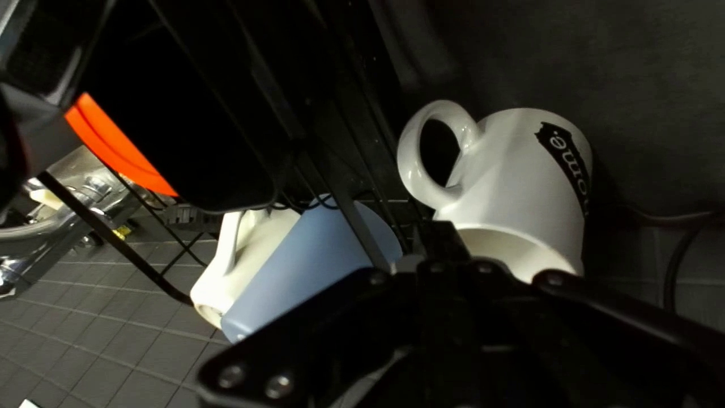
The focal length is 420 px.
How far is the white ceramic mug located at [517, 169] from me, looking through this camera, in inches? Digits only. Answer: 8.9
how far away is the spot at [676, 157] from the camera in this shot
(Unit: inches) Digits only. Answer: 9.9
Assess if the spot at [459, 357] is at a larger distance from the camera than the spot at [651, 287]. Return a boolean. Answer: False
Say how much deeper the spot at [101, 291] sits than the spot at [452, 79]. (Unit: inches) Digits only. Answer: 15.9
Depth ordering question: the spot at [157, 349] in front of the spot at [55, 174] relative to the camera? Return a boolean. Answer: True
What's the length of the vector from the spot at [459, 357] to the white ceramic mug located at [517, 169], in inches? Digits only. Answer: 6.5
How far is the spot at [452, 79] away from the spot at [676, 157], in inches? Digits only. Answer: 5.6
